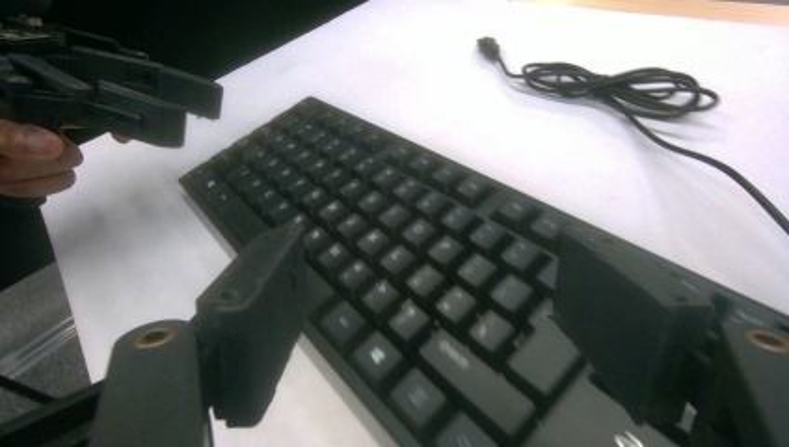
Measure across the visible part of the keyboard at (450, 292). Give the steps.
True size ≈ 12.4 cm
Endpoints: (346, 380), (551, 208)
Apparent size = sqrt((551 - 346)^2 + (380 - 208)^2) = 268 px
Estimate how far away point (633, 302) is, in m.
0.072
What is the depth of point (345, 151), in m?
0.271
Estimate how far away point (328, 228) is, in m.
0.227
